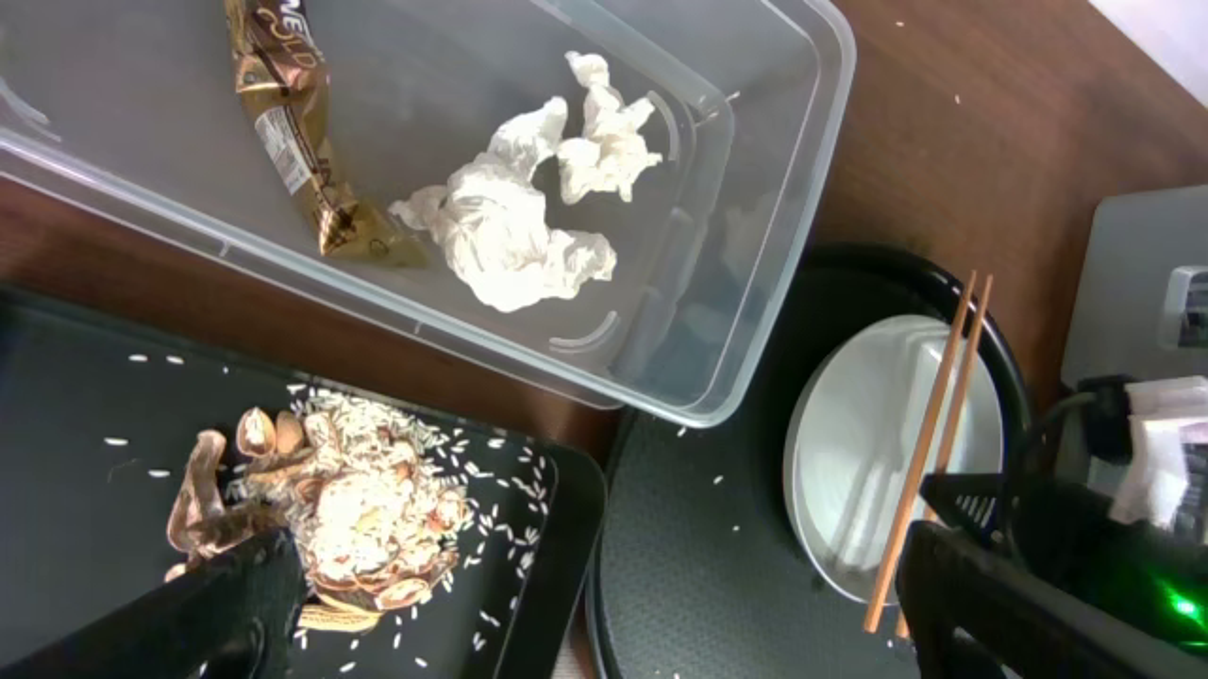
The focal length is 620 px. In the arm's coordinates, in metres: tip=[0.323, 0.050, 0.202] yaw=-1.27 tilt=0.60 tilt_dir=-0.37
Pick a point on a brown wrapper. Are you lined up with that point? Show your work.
Brown wrapper: at (284, 87)
Spot straight below the gripper: (429, 412)
Error right in the picture ~ -0.059 m
Error up in the picture ~ 0.129 m
Picture right, in the arm's axes = (cos(yaw), sin(yaw)) = (cos(-1.27), sin(-1.27)) = (0.296, -0.955)
Picture up, in the arm's axes = (-sin(yaw), cos(yaw)) = (0.955, 0.296)
Move = error right * picture right + error up * picture up = -0.059 * (0.296, -0.955) + 0.129 * (0.955, 0.296) = (0.106, 0.095) m
Target = tip + move = (0.323, 0.050) + (0.106, 0.095) = (0.429, 0.145) m
Distance to move = sqrt(0.106**2 + 0.095**2) = 0.142 m
Lined up (within 0.02 m)? 0.142 >= 0.02, so no
